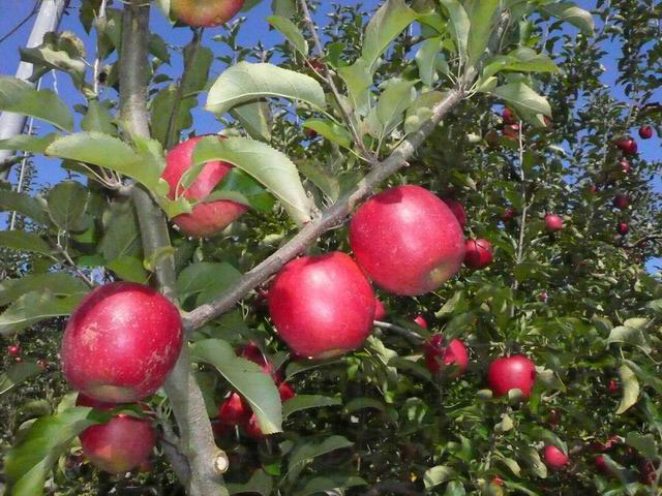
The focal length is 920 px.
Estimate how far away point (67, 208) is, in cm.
74.5
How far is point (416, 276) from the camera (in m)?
0.70
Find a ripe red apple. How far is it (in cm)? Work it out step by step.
Location: (121, 342)
Edges: (74, 389), (166, 299)
Apparent span = √((166 − 74)² + (389 − 299)²) = 129 px
True span ≈ 8.6 cm
Distance from the camera = focal length × true span ÷ apparent span = 920 × 8.6 ÷ 129 = 61.3 cm
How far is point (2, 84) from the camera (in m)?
0.60
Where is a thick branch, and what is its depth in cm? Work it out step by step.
Location: (325, 218)
Edges: (188, 328), (461, 98)
Apparent span = √((461 − 188)² + (328 − 98)²) = 357 px
True span ≈ 24.8 cm
Distance from the camera = focal length × true span ÷ apparent span = 920 × 24.8 ÷ 357 = 63.9 cm
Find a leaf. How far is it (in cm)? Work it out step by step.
Location: (259, 169)
Edges: (203, 138), (309, 203)
Apparent span = √((309 − 203)² + (203 − 138)²) = 124 px
True span ≈ 8.1 cm
Distance from the camera = focal length × true span ÷ apparent span = 920 × 8.1 ÷ 124 = 60.1 cm
